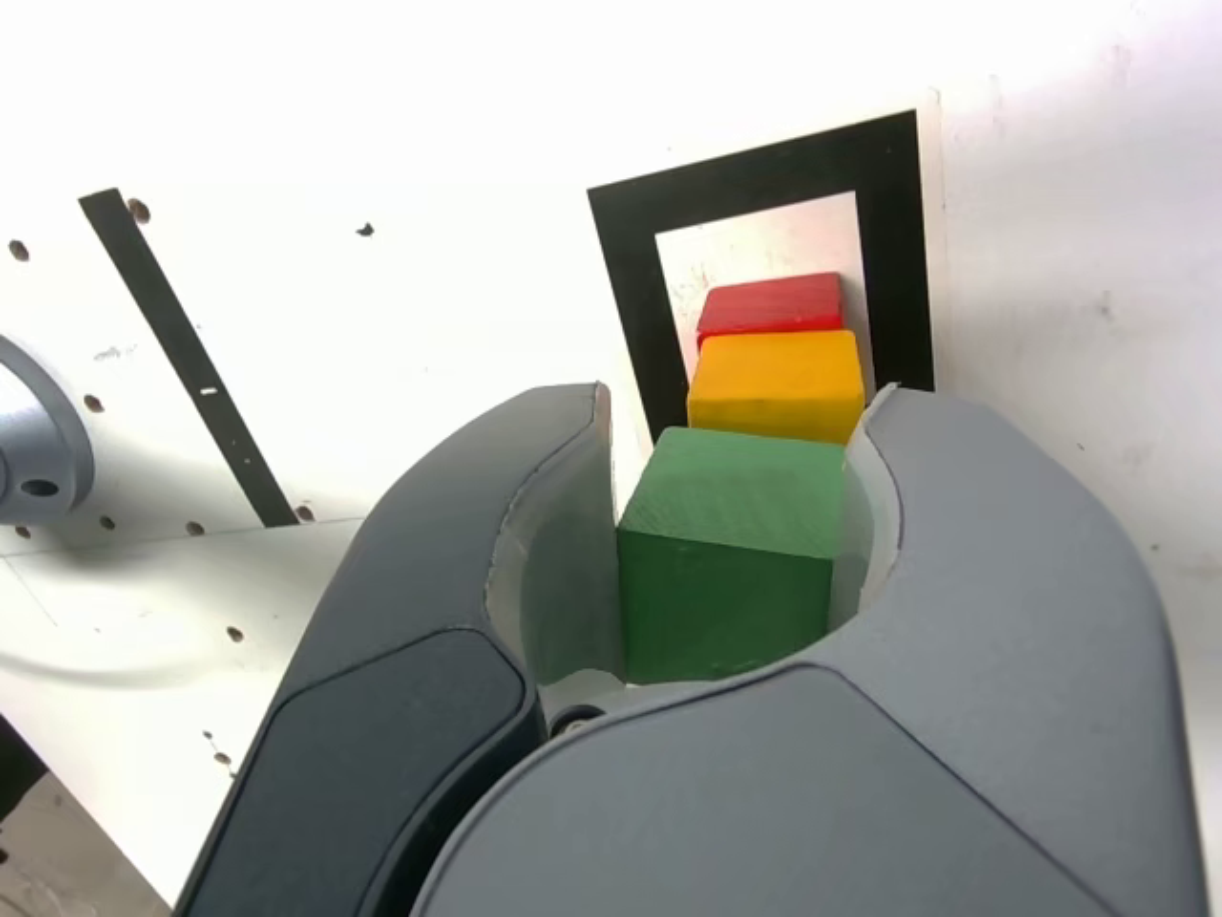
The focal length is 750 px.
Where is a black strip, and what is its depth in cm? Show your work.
Position in the image: (107, 214)
Opposite edges: (96, 193), (279, 524)
Size in pixels = sqrt((279 - 96)^2 + (524 - 193)^2) = 378 px
True size: about 14.8 cm
Depth = focal length * true size / size in pixels = 750 * 14.8 / 378 = 29.4 cm
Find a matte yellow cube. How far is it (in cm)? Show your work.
Position in the image: (791, 386)
Opposite edges: (692, 386), (862, 386)
Size in pixels = 862 - 692 = 170 px
True size: about 3.9 cm
Depth = focal length * true size / size in pixels = 750 * 3.9 / 170 = 17.2 cm
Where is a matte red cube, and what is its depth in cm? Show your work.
Position in the image: (791, 304)
Opposite edges: (702, 315), (838, 300)
Size in pixels = sqrt((838 - 702)^2 + (315 - 300)^2) = 137 px
True size: about 3.9 cm
Depth = focal length * true size / size in pixels = 750 * 3.9 / 137 = 21.4 cm
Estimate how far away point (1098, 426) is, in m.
0.238
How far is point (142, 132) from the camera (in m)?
0.256
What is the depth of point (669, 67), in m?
0.212
